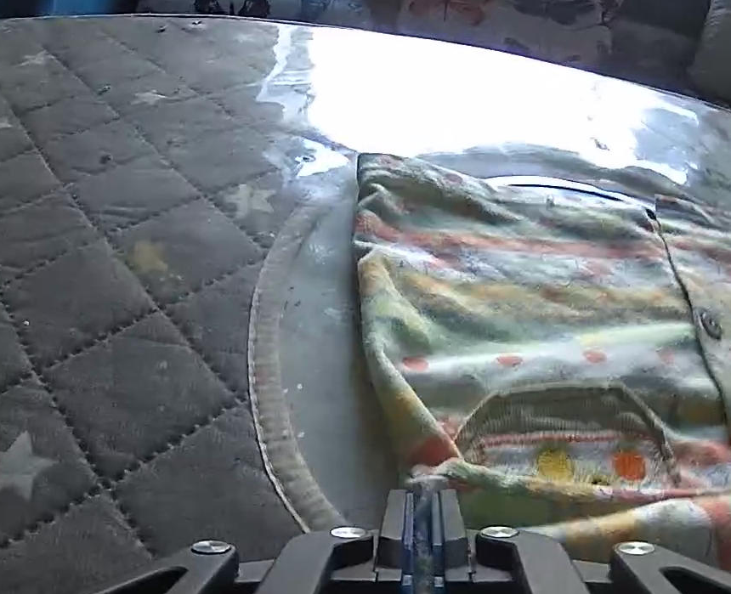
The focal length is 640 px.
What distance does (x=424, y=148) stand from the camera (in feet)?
1.163

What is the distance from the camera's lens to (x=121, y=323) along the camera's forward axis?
22.4 cm

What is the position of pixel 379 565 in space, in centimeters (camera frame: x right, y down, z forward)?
(0.2, 4.6, 10.1)

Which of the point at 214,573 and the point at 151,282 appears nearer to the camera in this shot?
the point at 214,573

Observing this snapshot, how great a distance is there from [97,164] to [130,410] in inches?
6.57

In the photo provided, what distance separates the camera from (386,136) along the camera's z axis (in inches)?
14.15

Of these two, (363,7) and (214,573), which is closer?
(214,573)

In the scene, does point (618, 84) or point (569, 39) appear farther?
point (569, 39)

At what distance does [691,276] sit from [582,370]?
0.113 meters

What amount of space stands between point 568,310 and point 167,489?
0.580ft

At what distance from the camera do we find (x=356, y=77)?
426mm

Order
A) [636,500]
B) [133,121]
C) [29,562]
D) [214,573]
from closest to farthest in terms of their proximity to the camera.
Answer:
1. [214,573]
2. [29,562]
3. [636,500]
4. [133,121]

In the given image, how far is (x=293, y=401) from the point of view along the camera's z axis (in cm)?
20.7

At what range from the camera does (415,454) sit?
0.188m

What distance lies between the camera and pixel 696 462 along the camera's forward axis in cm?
20.4

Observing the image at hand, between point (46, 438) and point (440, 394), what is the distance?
0.133 m

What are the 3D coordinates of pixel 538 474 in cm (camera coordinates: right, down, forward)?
(5.5, 5.7, 19.2)

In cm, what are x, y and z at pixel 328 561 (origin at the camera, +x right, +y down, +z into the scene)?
(-0.6, 4.1, 9.2)

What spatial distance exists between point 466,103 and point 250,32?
197mm

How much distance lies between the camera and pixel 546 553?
89mm

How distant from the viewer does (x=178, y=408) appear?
19.8 centimetres

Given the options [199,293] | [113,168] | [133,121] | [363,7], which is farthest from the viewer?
[363,7]

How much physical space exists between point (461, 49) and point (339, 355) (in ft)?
1.240
